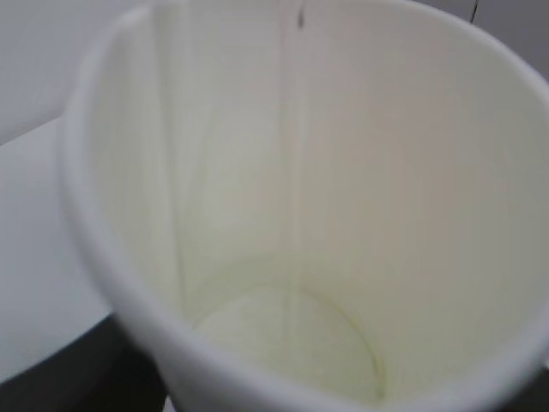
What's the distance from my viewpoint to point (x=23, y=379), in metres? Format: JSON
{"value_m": 0.070}
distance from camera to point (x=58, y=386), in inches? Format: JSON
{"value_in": 2.7}
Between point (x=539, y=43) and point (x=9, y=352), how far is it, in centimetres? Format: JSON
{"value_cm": 85.0}
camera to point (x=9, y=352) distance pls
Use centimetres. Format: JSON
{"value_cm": 25.5}
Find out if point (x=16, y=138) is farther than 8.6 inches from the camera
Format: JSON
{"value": true}
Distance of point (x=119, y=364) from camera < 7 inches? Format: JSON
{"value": true}
